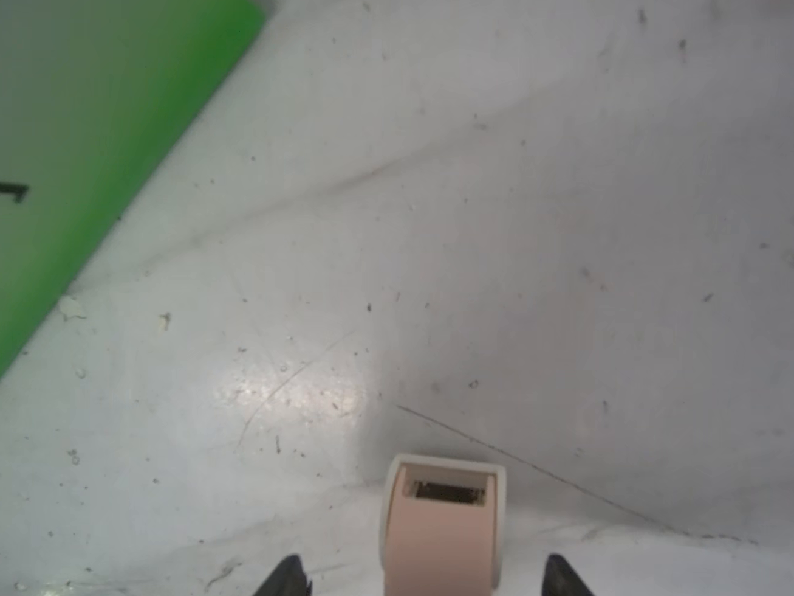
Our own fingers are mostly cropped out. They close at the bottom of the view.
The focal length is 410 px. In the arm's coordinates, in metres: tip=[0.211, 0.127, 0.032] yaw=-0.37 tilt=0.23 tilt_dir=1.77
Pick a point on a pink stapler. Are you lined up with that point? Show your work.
Pink stapler: pixel (434, 581)
Spot straight below the gripper: (425, 577)
Error right in the picture ≈ 0.002 m
Error up in the picture ≈ 0.005 m
Picture right, in the arm's axes = (cos(yaw), sin(yaw)) = (cos(-0.37), sin(-0.37)) = (0.932, -0.362)
Picture up, in the arm's axes = (-sin(yaw), cos(yaw)) = (0.362, 0.932)
Move = error right · picture right + error up · picture up = 0.002 · (0.932, -0.362) + 0.005 · (0.362, 0.932) = (0.004, 0.004) m
Target = tip + move = (0.211, 0.127) + (0.004, 0.004) = (0.215, 0.131) m
Length of the move = √(0.004² + 0.004²) = 0.006 m
Lined up (within 0.02 m)? 0.006 < 0.02, so yes
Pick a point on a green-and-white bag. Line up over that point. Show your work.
Green-and-white bag: pixel (45, 139)
Spot straight below the gripper: (425, 577)
Error right in the picture ≈ -0.068 m
Error up in the picture ≈ 0.087 m
Picture right, in the arm's axes = (cos(yaw), sin(yaw)) = (cos(-0.37), sin(-0.37)) = (0.932, -0.362)
Picture up, in the arm's axes = (-sin(yaw), cos(yaw)) = (0.362, 0.932)
Move = error right · picture right + error up · picture up = -0.068 · (0.932, -0.362) + 0.087 · (0.362, 0.932) = (-0.032, 0.106) m
Target = tip + move = (0.211, 0.127) + (-0.032, 0.106) = (0.179, 0.233) m
Length of the move = √((-0.032)² + 0.106²) = 0.111 m
Lined up before moving (within 0.02 m)? 0.111 ≥ 0.02, so no
